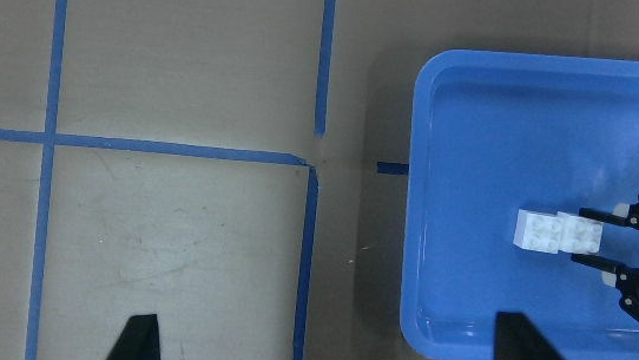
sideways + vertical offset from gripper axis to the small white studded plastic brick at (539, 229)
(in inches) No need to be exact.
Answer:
Shift 8 in right and 3 in down.
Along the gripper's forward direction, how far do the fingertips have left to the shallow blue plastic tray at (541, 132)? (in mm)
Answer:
341 mm more.
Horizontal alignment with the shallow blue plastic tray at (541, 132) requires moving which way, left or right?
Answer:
Right, judging by the image.
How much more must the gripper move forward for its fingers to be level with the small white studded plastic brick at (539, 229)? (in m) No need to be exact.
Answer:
Still 0.31 m.
